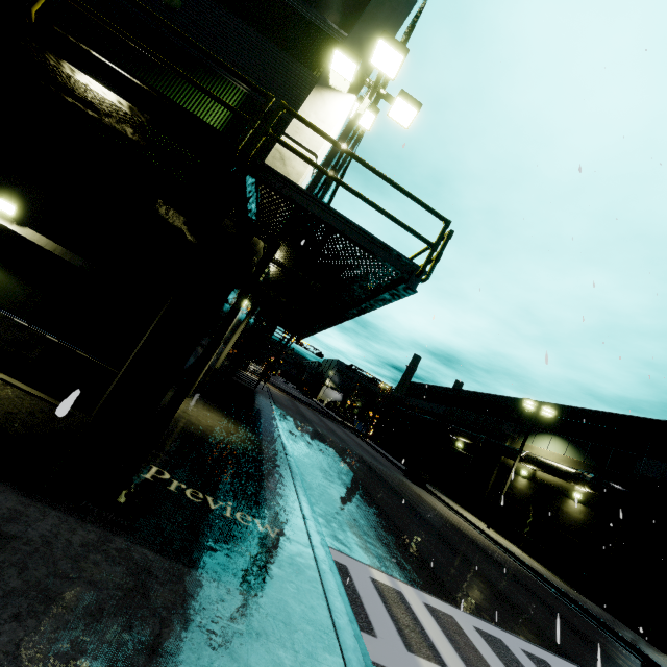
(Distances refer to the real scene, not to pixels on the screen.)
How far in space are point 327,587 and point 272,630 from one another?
5.45 feet

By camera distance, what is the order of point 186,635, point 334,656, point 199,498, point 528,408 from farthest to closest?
point 528,408
point 199,498
point 334,656
point 186,635

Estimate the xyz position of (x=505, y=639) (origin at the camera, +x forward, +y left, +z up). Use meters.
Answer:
(7.81, -4.04, -7.16)

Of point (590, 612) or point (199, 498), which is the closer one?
point (199, 498)

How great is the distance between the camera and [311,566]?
222 inches

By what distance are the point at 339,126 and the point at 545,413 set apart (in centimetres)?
2649

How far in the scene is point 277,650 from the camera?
3568mm

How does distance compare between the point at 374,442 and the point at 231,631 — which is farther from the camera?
the point at 374,442

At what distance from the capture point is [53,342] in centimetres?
675

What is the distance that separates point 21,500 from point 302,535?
4620 millimetres

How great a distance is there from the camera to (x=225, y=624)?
3.53 meters

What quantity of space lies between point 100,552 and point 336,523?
6.74 meters

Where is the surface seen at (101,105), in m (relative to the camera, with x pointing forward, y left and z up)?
(5.75, 4.00, 3.92)

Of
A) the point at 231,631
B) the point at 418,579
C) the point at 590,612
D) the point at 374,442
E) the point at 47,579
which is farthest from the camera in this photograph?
the point at 374,442

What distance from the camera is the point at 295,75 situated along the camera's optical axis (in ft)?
27.2

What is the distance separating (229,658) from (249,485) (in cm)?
455

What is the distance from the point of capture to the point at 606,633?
45.2 ft

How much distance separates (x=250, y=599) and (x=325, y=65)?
11037 mm

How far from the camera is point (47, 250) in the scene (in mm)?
6887

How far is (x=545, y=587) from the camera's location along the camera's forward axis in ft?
53.8

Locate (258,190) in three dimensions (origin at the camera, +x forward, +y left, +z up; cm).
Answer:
(560, 125, 241)

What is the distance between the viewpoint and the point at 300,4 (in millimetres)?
8453

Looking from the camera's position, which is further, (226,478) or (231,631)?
(226,478)
